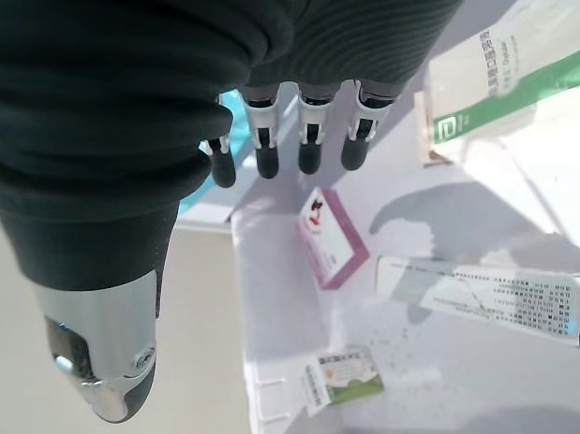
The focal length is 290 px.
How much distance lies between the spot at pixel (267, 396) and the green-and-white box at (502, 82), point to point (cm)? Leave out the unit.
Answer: 34.4
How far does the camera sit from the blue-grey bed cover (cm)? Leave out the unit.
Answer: not visible
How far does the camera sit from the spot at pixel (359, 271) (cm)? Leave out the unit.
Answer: 31.8
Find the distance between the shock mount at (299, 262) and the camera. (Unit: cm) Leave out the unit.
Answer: can't see any shock mount
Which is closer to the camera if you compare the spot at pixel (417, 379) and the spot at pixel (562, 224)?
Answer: spot at pixel (562, 224)
